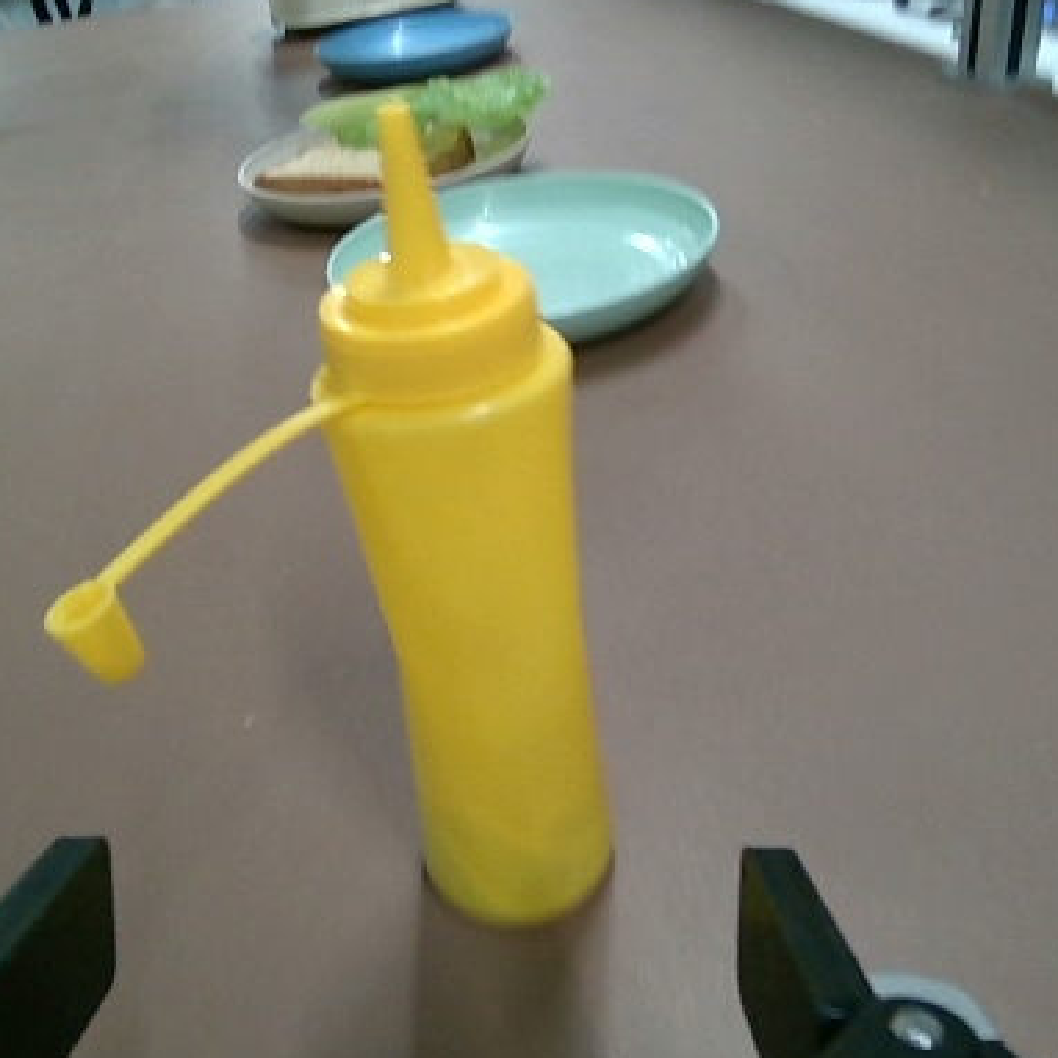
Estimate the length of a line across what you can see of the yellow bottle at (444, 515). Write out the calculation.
Real size ≈ 3.8 cm
Edge pixels: (358, 523), (571, 504)
Apparent size = √((571 - 358)² + (523 - 504)²) = 214 px
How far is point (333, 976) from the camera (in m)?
0.243
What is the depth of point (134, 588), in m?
0.378
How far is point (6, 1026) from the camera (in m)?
0.118
